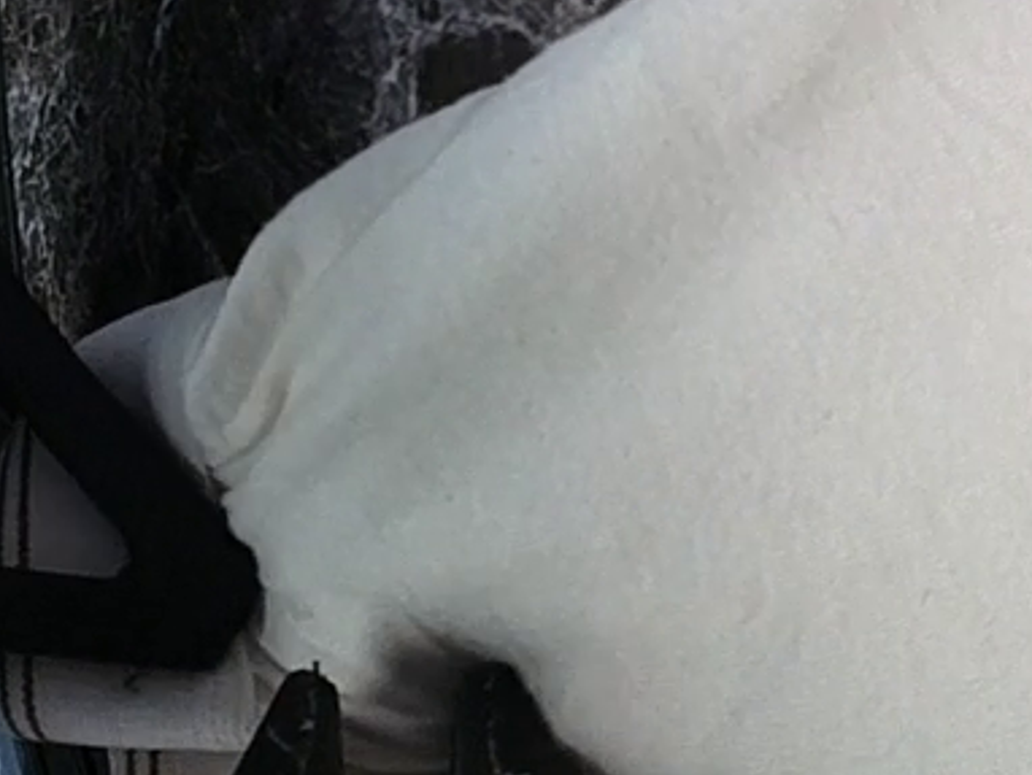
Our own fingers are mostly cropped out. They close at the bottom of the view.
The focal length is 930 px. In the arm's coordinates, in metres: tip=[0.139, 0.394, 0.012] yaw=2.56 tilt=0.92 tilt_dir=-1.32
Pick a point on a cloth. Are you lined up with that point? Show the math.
Cloth: at (784, 376)
Spot straight below the gripper: (399, 753)
Offset right in the image: about 0.042 m
Offset up in the image: about 0.041 m
Image right, in the arm's axes = (cos(yaw), sin(yaw)) = (cos(2.56), sin(2.56)) = (-0.836, 0.549)
Image up, in the arm's axes = (-sin(yaw), cos(yaw)) = (-0.549, -0.836)
Move = offset right * image right + offset up * image up = 0.042 * (-0.836, 0.549) + 0.041 * (-0.549, -0.836) = (-0.058, -0.011) m
Goal = tip + move = (0.139, 0.394) + (-0.058, -0.011) = (0.081, 0.383) m
Length of the move = sqrt((-0.058)^2 + (-0.011)^2) = 0.059 m
Lined up (within 0.02 m)? 0.059 >= 0.02, so no
